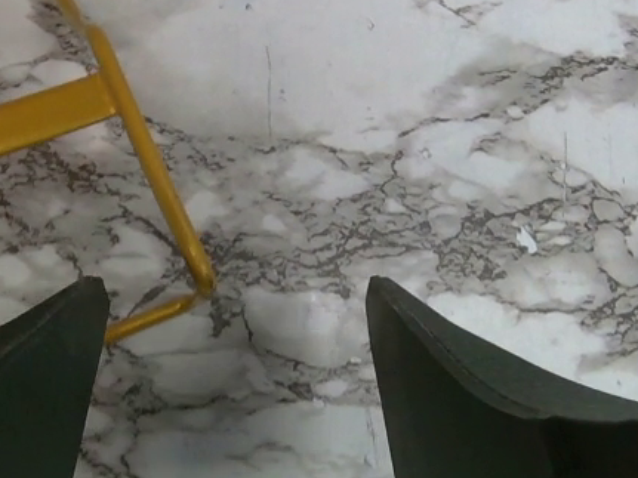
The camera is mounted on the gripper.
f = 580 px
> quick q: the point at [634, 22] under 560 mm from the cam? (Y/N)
Y.
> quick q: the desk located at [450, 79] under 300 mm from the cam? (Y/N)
Y.
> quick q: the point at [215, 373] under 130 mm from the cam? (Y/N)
N.
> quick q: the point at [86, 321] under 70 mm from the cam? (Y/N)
N.
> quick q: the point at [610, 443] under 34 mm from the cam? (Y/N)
N.
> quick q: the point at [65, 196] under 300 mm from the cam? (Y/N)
Y.
